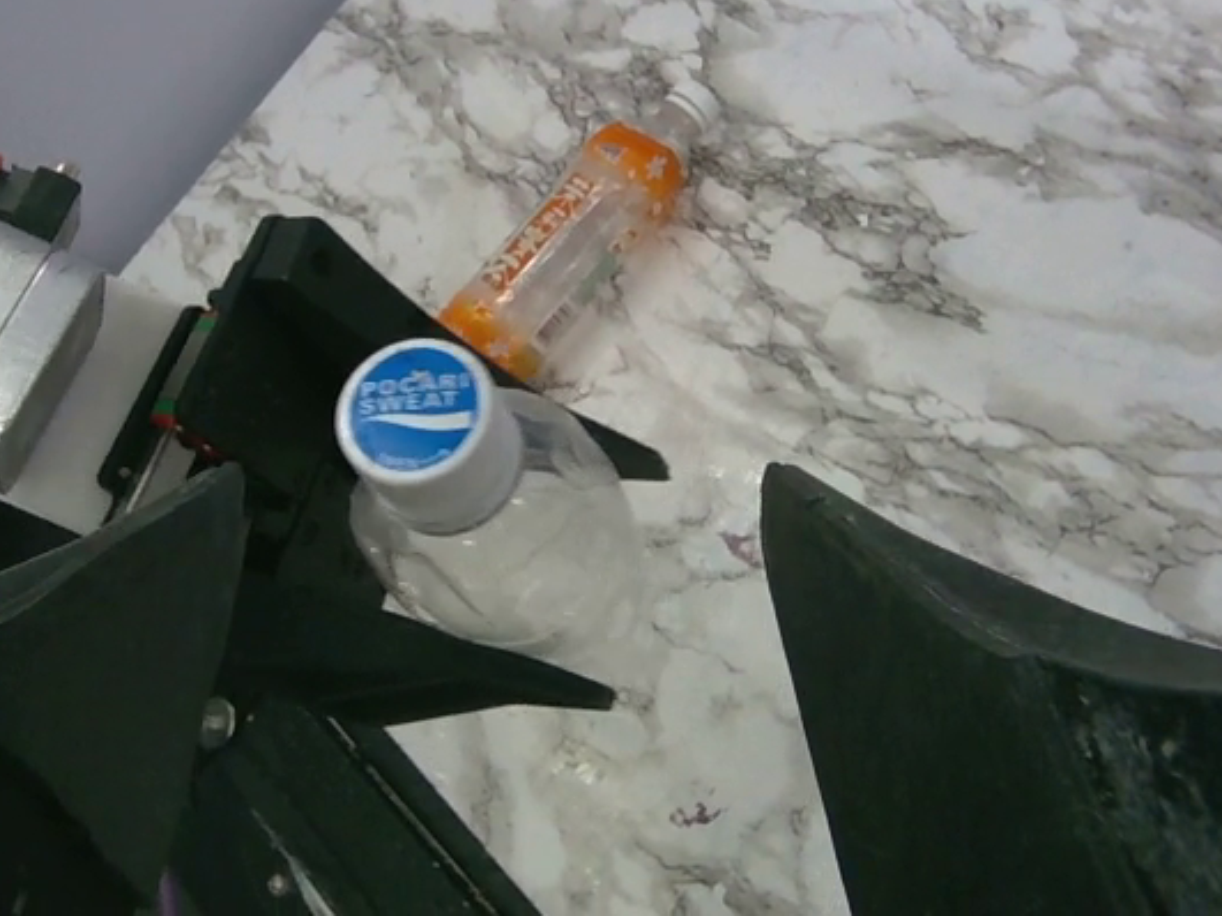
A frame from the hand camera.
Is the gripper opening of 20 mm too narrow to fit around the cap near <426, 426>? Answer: yes
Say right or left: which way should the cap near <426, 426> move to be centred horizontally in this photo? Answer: right
